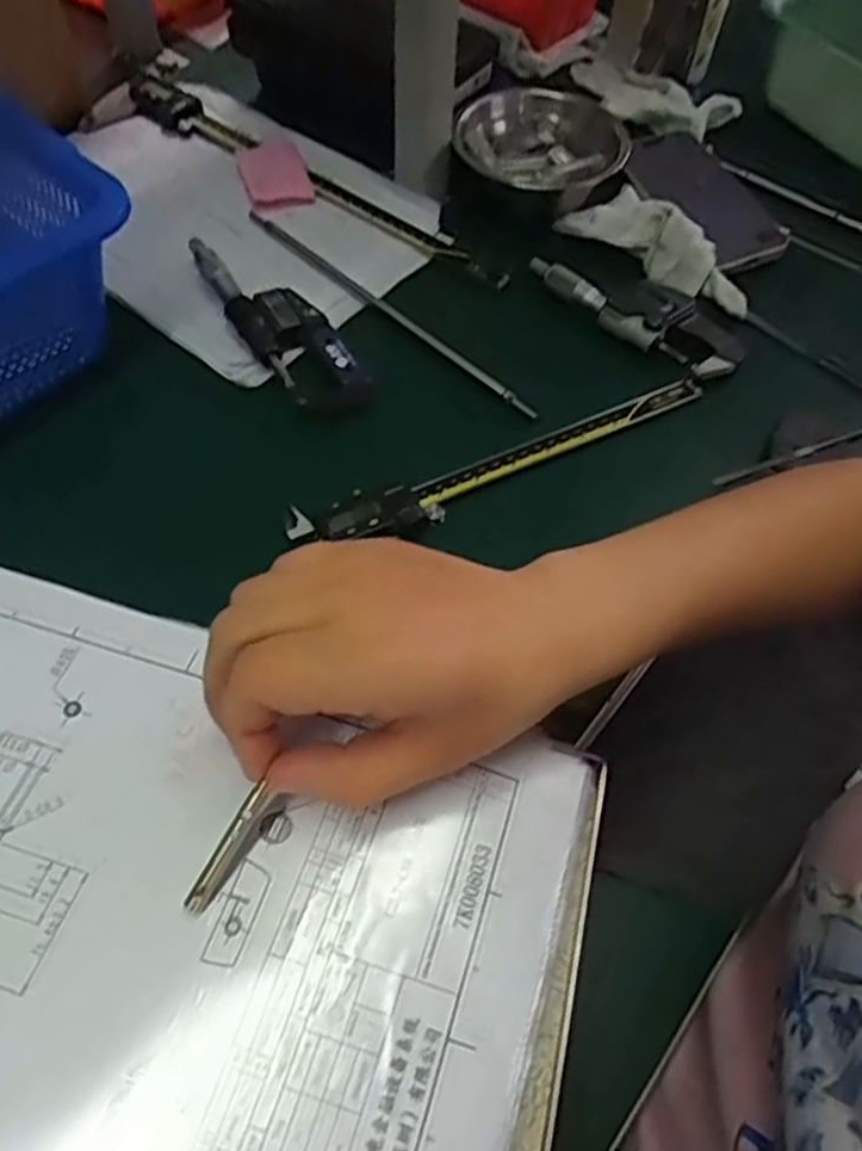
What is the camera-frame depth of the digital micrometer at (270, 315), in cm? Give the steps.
Edges: (198, 237), (357, 409)
Real size across the view ≈ 15.6 cm
Size in the image = sqrt((357 - 198)^2 + (409 - 237)^2) = 234 px
Focal length ≈ 800 px
Distance from the camera = focal length * real size / size in the image = 800 * 15.6 / 234 = 53.3 cm
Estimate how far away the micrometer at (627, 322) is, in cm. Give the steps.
Edges: (533, 258), (740, 363)
Real size across the view ≈ 16.1 cm
Size in the image = sqrt((740 - 533)^2 + (363 - 258)^2) = 232 px
Distance from the camera = focal length * real size / size in the image = 800 * 16.1 / 232 = 55.5 cm
